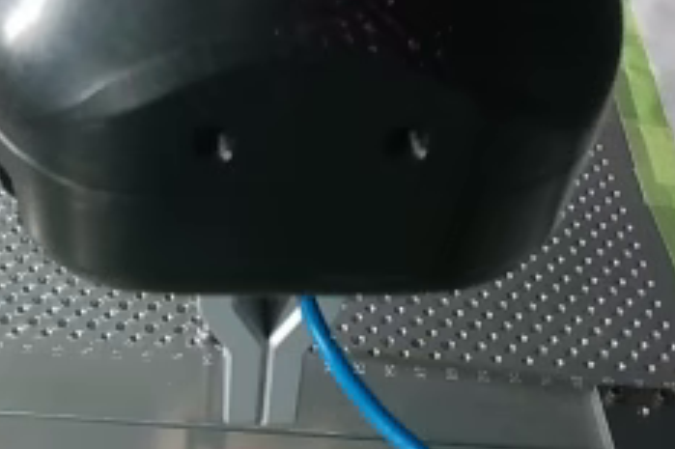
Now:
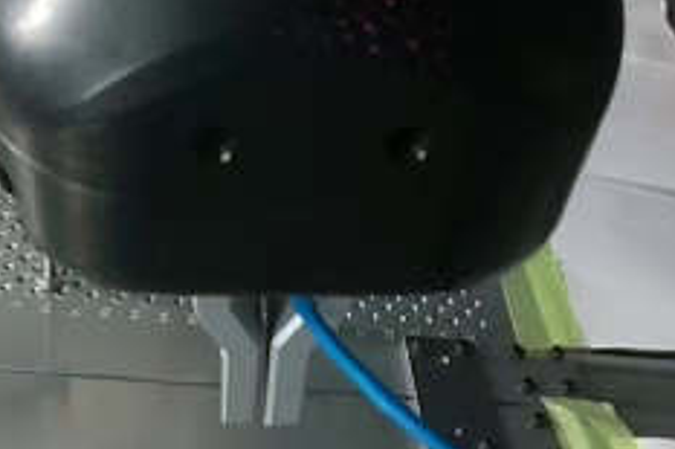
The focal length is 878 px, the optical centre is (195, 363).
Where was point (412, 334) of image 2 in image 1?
[605, 382]
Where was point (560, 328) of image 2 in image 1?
out of view
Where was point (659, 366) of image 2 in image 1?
out of view
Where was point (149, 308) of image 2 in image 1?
[313, 358]
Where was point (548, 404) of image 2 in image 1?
out of view
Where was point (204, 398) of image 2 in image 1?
out of view
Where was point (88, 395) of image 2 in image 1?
out of view
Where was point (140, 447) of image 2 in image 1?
out of view
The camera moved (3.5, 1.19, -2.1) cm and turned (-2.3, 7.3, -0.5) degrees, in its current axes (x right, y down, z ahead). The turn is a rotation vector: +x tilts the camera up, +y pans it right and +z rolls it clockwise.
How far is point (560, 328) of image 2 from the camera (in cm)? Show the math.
Same point in image 1: out of view, so can't triangulate
Depth: about 64.2 cm
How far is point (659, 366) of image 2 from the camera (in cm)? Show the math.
Same point in image 1: out of view, so can't triangulate
Depth: about 64.3 cm
